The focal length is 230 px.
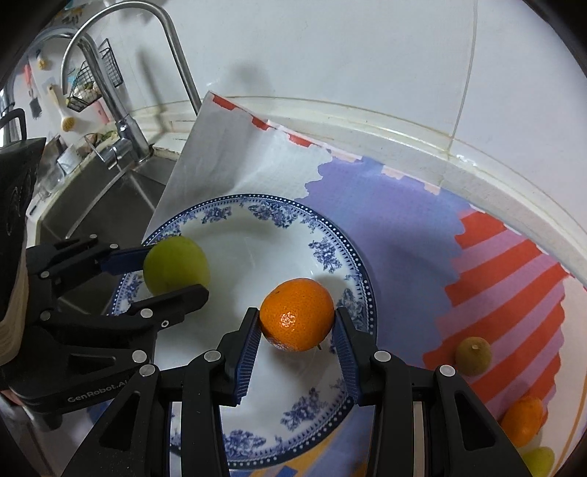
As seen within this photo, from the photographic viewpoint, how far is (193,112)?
30.3 cm

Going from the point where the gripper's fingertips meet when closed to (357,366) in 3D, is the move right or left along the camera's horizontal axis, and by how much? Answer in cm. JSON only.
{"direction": "right", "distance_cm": 1.9}

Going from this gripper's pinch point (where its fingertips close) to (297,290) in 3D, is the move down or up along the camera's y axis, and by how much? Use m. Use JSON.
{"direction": "up", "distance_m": 0.018}

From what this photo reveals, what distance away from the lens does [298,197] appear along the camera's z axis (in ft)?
0.695

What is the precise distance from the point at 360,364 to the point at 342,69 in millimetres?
233

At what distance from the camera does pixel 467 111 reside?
0.406ft

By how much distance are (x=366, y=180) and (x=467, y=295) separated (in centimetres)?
14.2

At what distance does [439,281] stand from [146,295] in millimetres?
245

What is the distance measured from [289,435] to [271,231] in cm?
15.0

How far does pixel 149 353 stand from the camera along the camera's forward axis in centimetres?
8.3

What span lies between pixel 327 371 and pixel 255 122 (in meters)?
0.240

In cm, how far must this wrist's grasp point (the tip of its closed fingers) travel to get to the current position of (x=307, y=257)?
5.0

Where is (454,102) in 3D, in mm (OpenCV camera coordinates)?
(135, -129, 125)

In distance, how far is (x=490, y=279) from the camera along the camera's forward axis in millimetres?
142

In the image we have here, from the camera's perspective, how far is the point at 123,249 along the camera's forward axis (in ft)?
0.424

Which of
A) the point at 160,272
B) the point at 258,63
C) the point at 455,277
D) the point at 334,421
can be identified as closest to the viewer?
the point at 334,421

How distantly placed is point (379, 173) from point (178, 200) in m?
0.205

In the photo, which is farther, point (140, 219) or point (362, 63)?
point (140, 219)

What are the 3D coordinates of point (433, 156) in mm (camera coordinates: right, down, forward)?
(128, -91, 171)

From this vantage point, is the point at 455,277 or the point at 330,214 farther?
the point at 330,214

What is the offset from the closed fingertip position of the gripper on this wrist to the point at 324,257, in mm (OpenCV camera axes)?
(19, -33, 33)

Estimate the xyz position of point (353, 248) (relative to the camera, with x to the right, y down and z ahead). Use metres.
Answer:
(0.041, -0.003, 0.159)

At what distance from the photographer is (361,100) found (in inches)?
7.09

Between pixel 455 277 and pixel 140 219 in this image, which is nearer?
pixel 455 277

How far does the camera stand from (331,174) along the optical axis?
22.1cm

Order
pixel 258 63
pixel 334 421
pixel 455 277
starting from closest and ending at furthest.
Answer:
pixel 334 421 → pixel 455 277 → pixel 258 63

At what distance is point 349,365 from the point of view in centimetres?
7.6
